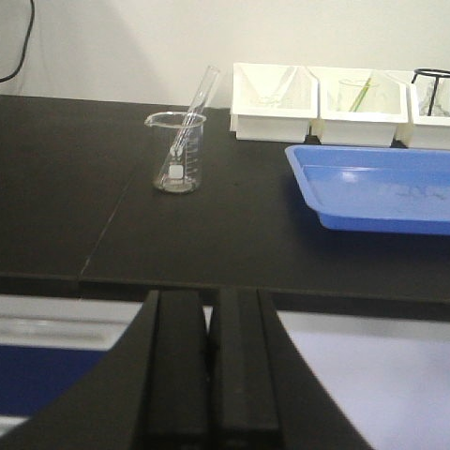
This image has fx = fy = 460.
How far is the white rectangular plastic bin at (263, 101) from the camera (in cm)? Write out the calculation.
Real span ≈ 15.1 cm
Edges: (232, 100), (316, 105)
Apparent span = √((316 − 232)² + (105 − 100)²) = 84 px
Distance = focal length × real span ÷ apparent span = 460 × 15.1 ÷ 84 = 82.7 cm
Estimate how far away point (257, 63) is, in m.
1.066
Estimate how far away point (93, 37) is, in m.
1.069
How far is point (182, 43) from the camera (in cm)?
106.1
